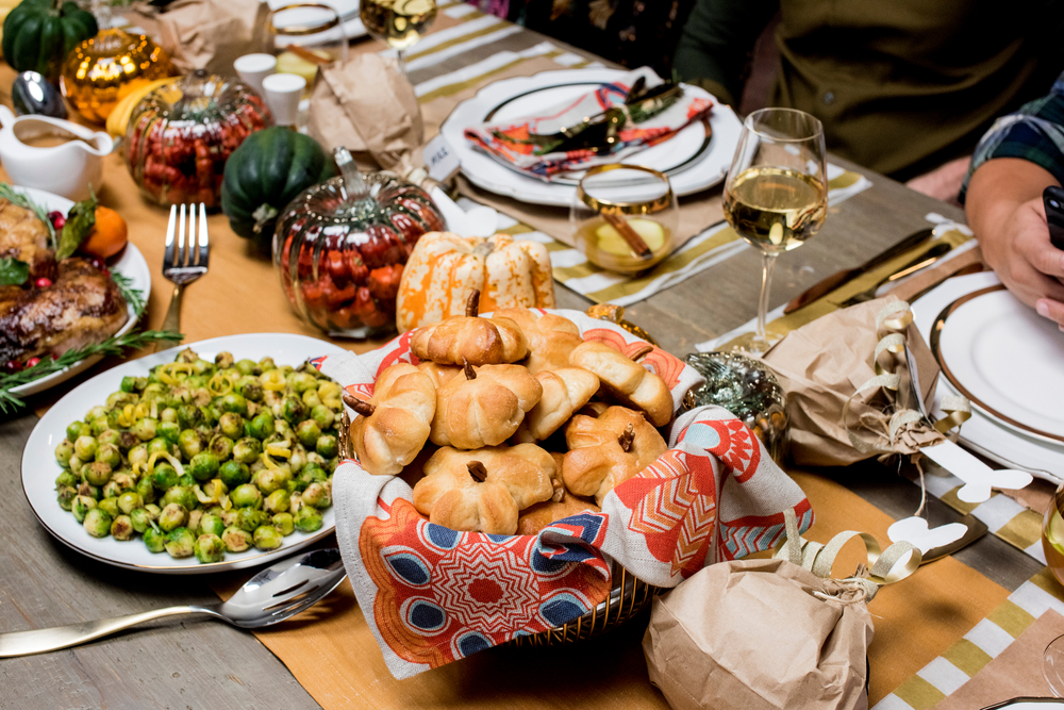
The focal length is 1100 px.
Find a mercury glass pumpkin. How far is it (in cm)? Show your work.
Location: (350, 248)
Edges: (316, 325), (384, 174)
Apparent size = √((384 − 316)² + (325 − 174)²) = 166 px
Physical size ≈ 14.5 cm
Depth = focal length × physical size ÷ apparent size = 1100 × 14.5 ÷ 166 = 96.1 cm
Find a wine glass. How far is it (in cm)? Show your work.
Location: (777, 192)
Edges: (758, 353), (785, 109)
Apparent size = √((785 − 758)² + (353 − 109)²) = 245 px
Physical size ≈ 20.2 cm
Depth = focal length × physical size ÷ apparent size = 1100 × 20.2 ÷ 245 = 90.7 cm
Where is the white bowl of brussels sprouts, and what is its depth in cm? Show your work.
Location: (192, 458)
Edges: (26, 496), (338, 423)
Apparent size = √((338 − 26)² + (496 − 423)²) = 320 px
Physical size ≈ 23.7 cm
Depth = focal length × physical size ÷ apparent size = 1100 × 23.7 ÷ 320 = 81.5 cm
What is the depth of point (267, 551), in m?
0.765
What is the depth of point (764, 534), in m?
0.737
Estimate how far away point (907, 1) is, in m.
1.405
